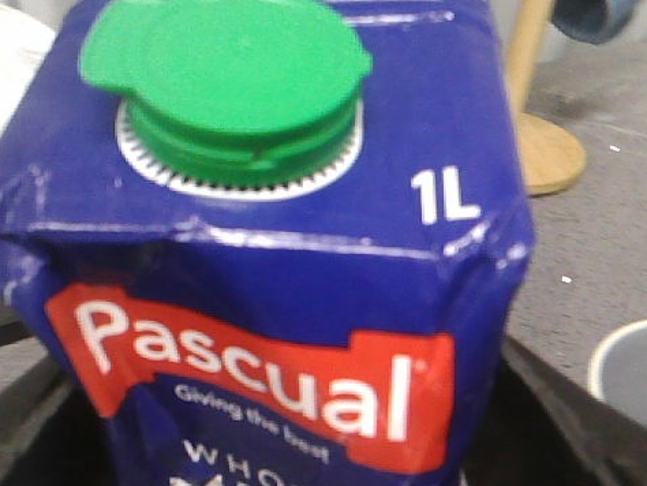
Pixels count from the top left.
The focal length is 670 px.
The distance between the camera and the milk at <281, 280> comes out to 6.5 cm.
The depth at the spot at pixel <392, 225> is 6.5 cm.
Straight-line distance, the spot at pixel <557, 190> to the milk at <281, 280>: 45.4 cm.
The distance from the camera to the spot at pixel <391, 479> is 8.1 cm.
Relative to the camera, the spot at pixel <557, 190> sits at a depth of 48.4 cm.
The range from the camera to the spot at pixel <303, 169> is 6.7 cm.
